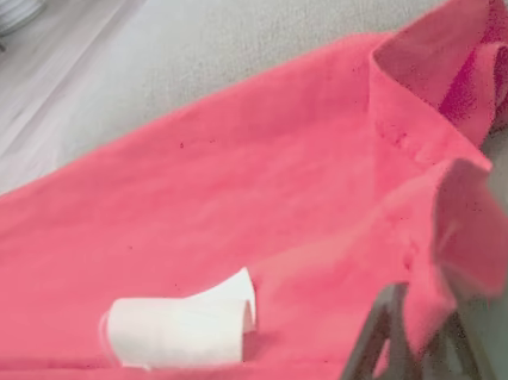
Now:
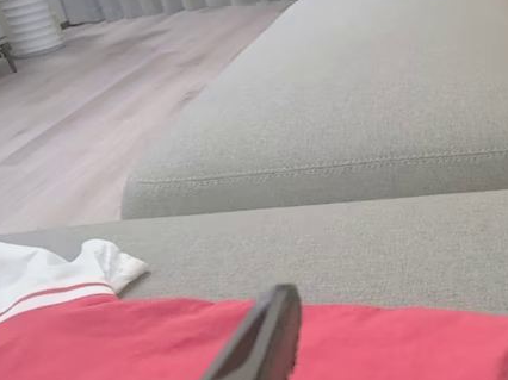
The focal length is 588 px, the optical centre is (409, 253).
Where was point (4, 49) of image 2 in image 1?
out of view
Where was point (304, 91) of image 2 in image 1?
out of view
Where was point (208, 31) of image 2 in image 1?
out of view
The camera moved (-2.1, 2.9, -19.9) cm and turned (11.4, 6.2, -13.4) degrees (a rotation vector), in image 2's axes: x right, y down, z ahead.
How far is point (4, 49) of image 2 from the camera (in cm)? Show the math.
In image 1: out of view, so can't triangulate
Depth by eye ≈ 282.6 cm
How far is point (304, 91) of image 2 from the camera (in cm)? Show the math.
In image 1: out of view, so can't triangulate
Depth by eye ≈ 75.6 cm
